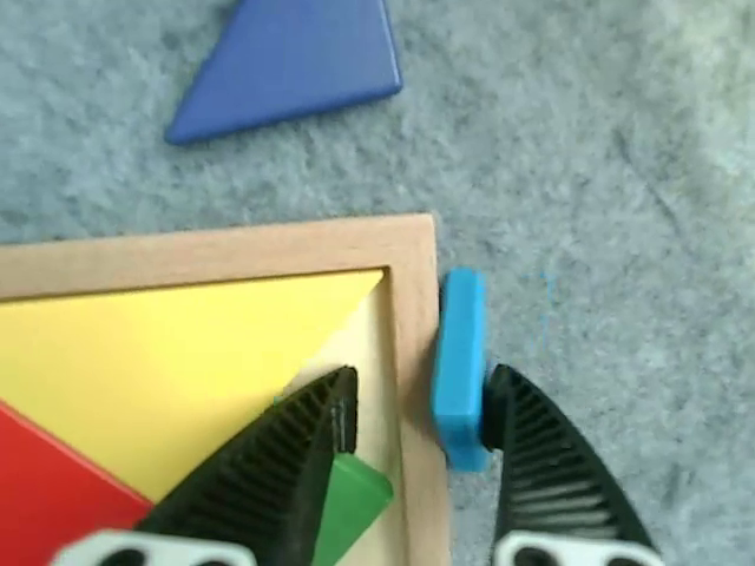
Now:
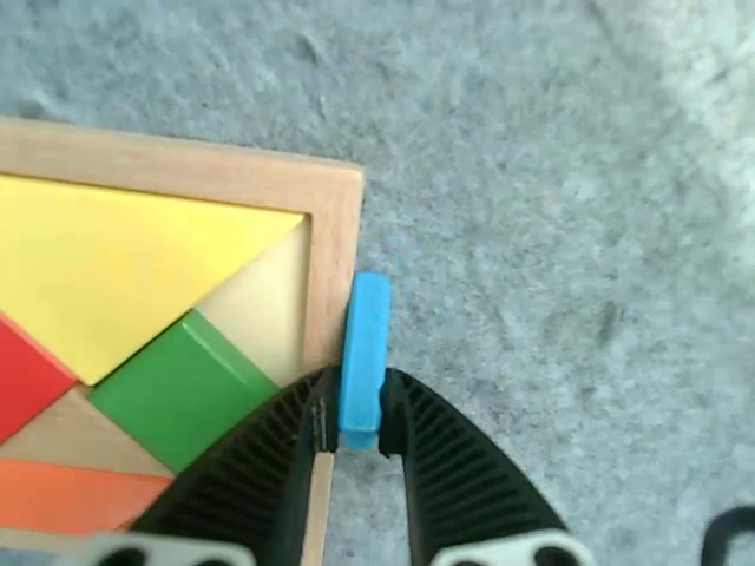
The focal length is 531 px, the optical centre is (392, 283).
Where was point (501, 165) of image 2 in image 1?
[587, 335]
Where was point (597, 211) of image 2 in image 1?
[668, 381]
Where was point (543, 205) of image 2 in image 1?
[621, 373]
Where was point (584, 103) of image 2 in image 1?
[661, 287]
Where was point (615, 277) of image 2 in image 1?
[681, 443]
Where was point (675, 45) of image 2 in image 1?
[735, 245]
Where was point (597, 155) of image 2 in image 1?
[670, 331]
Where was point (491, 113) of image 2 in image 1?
[581, 290]
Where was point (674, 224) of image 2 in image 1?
[732, 396]
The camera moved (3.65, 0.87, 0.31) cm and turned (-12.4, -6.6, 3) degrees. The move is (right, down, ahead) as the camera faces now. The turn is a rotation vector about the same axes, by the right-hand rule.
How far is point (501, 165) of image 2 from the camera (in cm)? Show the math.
In image 1: (587, 335)
Lens distortion: small
Without the rotation = (587, 335) rotated by (12.4, 6.6, -3) degrees = (661, 207)
Parallax in x = 661 - 501 = 160 px
Pixels from centre = 661 - 392 = 269 px
Depth = (focal length × move right - pixels from centre × move ahead) / parallax = (531 × 3.65 - 269 × 0.31) / 160 = (1938.15 - 83.39) / 160 = 1854.76 / 160 = 11.6 cm
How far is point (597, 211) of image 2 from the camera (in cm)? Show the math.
In image 1: (668, 381)
Lens distortion: small
Without the rotation = (668, 381) rotated by (12.4, 6.6, -3) degrees = (749, 251)
Parallax in x = 749 - 597 = 152 px
Pixels from centre = 749 - 392 = 357 px
Depth = (focal length × move right - pixels from centre × move ahead) / parallax = (531 × 3.65 - 357 × 0.31) / 152 = (1938.15 - 110.67) / 152 = 1827.48 / 152 = 12.0 cm
